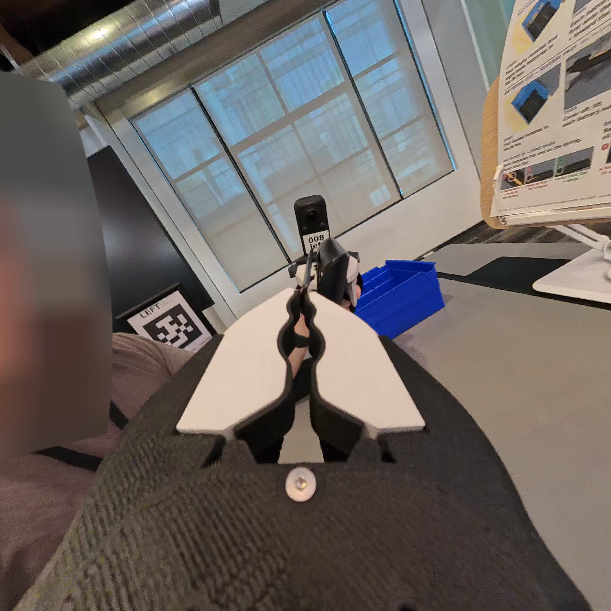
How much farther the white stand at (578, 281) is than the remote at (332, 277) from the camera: 0.24 m.
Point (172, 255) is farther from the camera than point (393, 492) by 1.42 m.
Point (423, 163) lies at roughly 3.02 m from the camera.
